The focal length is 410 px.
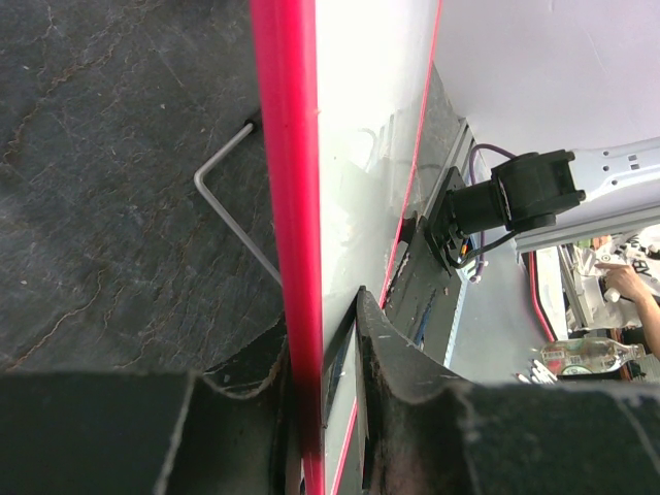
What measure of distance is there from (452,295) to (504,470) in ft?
1.600

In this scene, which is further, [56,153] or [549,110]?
[549,110]

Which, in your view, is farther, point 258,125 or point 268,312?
point 258,125

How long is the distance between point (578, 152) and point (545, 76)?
30.0 centimetres

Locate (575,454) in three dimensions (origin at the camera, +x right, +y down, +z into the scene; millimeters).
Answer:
(18, 15, 29)

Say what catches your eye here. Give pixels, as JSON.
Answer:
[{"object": "bent wire leg", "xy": [224, 215]}]

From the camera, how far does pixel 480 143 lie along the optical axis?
0.768 m

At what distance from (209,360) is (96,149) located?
116 millimetres

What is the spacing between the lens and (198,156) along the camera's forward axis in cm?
23.3

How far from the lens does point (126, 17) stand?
0.705 ft

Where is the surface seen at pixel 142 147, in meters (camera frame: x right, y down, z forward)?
(-0.099, -0.051, 0.206)

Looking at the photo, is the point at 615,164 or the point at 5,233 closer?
the point at 5,233

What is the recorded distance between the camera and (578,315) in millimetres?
1399

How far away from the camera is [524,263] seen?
0.880 meters

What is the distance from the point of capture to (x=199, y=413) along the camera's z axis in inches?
1.47

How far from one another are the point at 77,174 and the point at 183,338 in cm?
8.9

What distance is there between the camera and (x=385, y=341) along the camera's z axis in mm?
95

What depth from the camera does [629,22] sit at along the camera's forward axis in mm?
591
